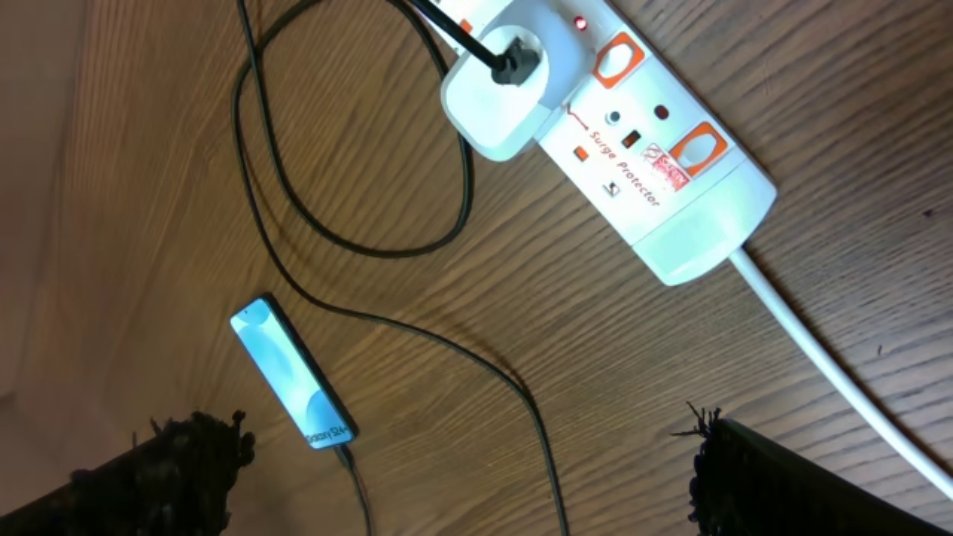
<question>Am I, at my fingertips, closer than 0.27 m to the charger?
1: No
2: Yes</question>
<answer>2</answer>
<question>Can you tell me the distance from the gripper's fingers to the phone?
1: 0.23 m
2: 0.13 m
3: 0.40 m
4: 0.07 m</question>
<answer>3</answer>
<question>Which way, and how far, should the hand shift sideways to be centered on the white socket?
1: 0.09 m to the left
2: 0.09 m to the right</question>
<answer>2</answer>
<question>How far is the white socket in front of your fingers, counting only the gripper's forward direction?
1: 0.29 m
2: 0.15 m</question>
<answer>2</answer>
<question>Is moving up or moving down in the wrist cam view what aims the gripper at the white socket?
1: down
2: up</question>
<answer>2</answer>
